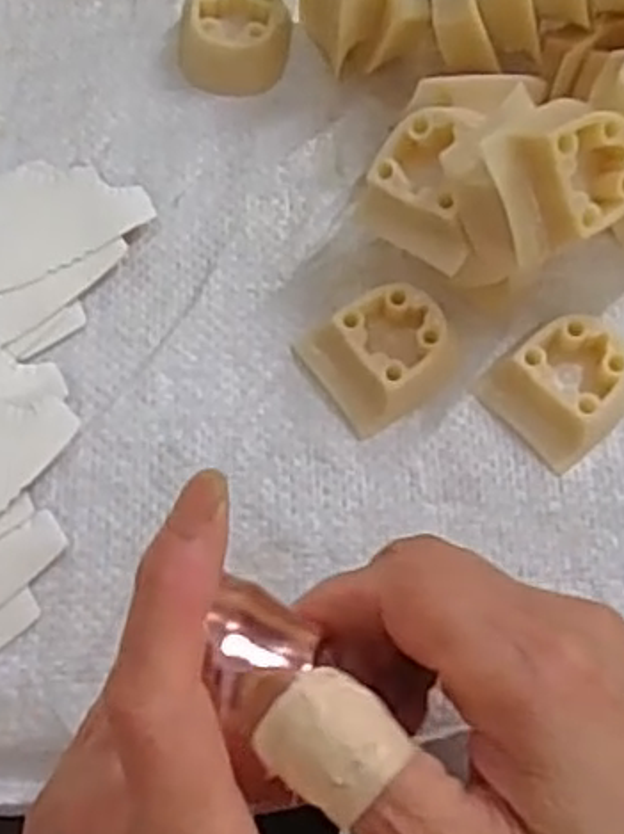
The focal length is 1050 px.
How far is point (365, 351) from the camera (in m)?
0.316
